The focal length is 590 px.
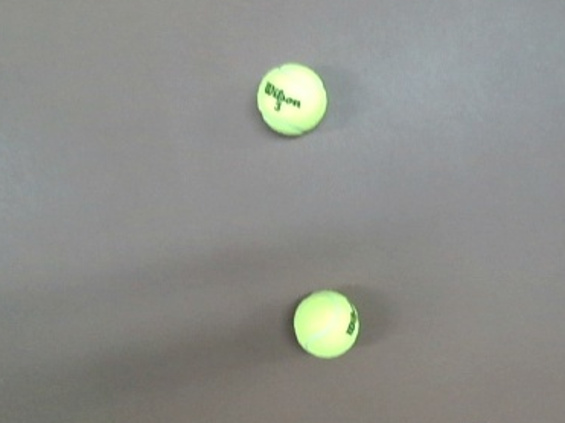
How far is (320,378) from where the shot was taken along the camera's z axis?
65.2 cm

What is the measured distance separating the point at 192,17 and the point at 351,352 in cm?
39.6

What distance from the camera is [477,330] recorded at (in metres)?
0.630

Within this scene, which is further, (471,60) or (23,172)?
(23,172)

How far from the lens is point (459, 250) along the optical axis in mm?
623

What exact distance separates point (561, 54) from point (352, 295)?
33.6cm

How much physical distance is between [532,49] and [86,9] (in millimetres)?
467

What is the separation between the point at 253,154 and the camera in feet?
2.080

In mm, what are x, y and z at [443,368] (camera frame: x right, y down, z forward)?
(179, 175, 638)

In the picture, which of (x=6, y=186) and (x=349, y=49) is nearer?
(x=349, y=49)

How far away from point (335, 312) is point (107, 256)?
260mm

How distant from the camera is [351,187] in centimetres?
62.7

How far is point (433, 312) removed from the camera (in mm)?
632

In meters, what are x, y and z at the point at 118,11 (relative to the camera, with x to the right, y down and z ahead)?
(-0.170, -0.209, 0.631)

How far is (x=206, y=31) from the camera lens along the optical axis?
2.051 feet

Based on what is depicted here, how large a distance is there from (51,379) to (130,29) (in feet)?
1.302

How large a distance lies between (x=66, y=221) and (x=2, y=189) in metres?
0.077

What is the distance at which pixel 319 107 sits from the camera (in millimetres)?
573

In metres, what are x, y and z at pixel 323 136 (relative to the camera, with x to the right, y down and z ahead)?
(0.044, -0.080, 0.625)

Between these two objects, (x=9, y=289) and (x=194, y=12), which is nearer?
(x=194, y=12)

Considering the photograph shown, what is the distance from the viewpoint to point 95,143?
64.9 cm
